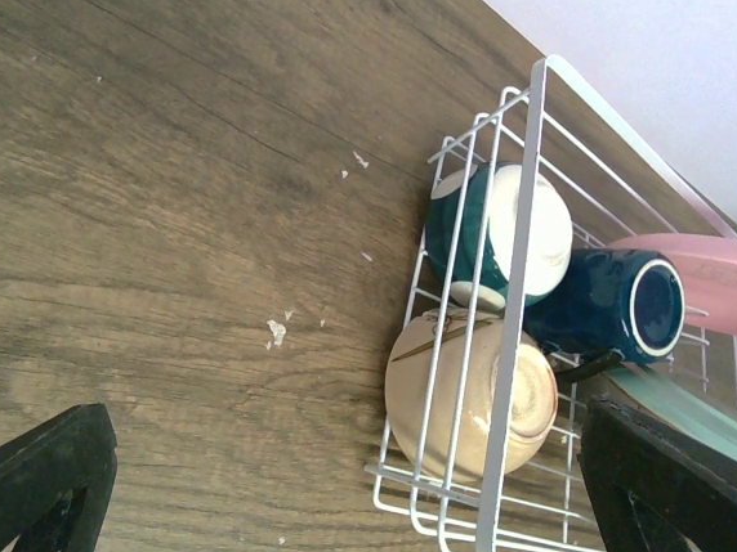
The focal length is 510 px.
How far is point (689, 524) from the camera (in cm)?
6.6
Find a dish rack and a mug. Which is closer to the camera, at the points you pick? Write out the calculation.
Dish rack: at (397, 479), depth ≈ 28.5 cm
Mug: at (615, 309), depth ≈ 34.6 cm
Comparison: 28.5 < 34.6
Closer: dish rack
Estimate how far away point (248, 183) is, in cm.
30.9
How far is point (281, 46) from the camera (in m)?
0.34
